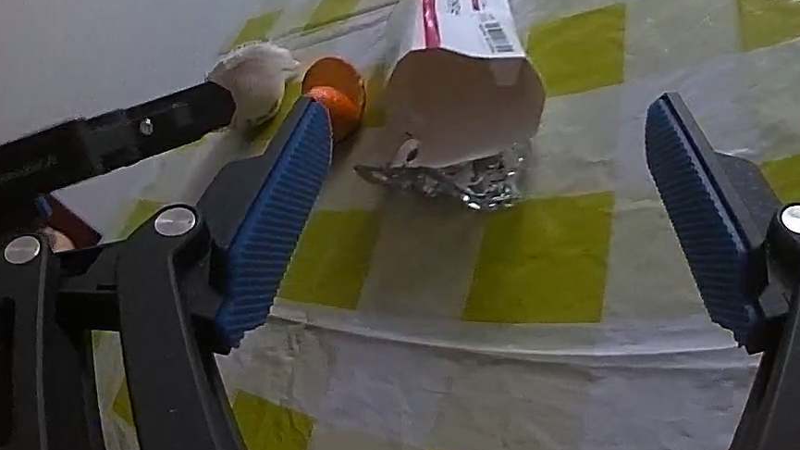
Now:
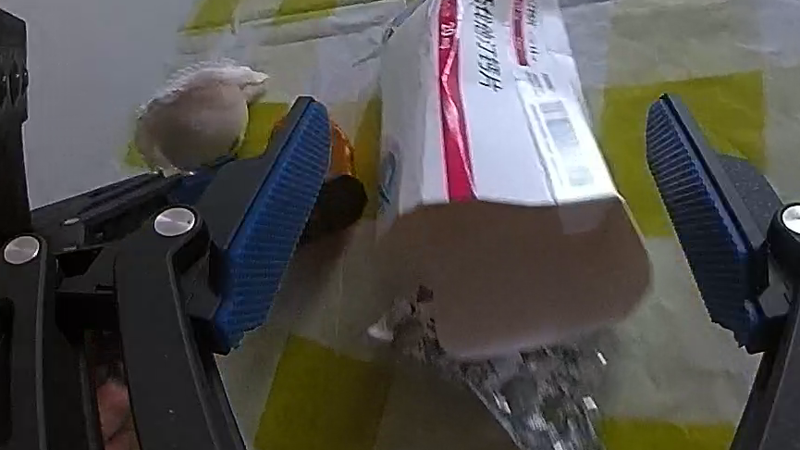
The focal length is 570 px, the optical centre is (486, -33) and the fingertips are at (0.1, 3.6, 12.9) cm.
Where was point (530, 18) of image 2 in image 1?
out of view
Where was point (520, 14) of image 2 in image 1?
out of view
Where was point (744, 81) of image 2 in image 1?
[615, 8]
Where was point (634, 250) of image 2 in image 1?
[539, 92]
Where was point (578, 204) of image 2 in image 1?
[503, 61]
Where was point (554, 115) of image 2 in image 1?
[493, 27]
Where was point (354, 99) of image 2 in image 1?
[366, 66]
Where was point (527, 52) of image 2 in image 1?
[480, 4]
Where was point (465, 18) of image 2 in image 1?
out of view
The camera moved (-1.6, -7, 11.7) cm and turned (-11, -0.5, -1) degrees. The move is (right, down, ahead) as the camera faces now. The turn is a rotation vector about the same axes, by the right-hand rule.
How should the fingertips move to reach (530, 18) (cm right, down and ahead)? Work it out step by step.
Same point in image 1: out of view, so can't triangulate
Depth by eye ≈ 21.1 cm
Right of the camera = (x − centre x) × depth / focal length = (530 − 486) × 21.1 / 570 = 1.6 cm
Down from the camera = (y − centre y) × depth / focal length = (18 − (-33)) × 21.1 / 570 = 1.9 cm
Offset = (right, down, depth) − fingertips = (1.6, 1.9, 21.1) − (0.1, 3.6, 12.9) = (1.5, -1.7, 8.2) cm
Between the fingers? no
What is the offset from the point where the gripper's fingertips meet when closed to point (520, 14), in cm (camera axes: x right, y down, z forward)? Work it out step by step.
Same point in image 1: out of view, so can't triangulate
Depth by eye ≈ 20.9 cm
Right of the camera = (x − centre x) × depth / focal length = (520 − 486) × 20.9 / 570 = 1.2 cm
Down from the camera = (y − centre y) × depth / focal length = (14 − (-33)) × 20.9 / 570 = 1.7 cm
Offset = (right, down, depth) − fingertips = (1.2, 1.7, 20.9) − (0.1, 3.6, 12.9) = (1.1, -1.9, 8.0) cm
Between the fingers? no
